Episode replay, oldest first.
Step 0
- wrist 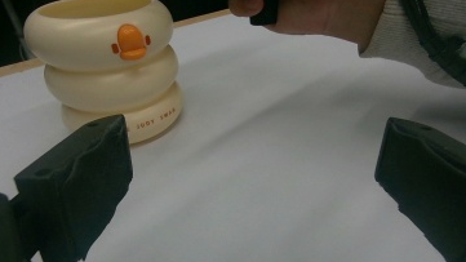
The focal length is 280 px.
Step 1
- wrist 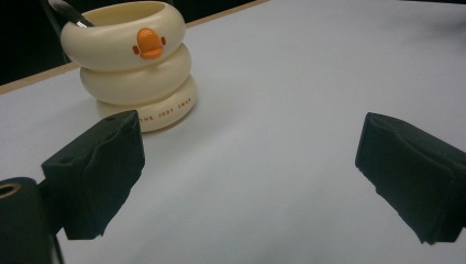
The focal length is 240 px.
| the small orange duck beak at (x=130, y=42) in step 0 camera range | 180 mm |
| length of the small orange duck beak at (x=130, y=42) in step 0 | 22 mm |
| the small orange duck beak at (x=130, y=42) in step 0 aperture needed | 15 mm |
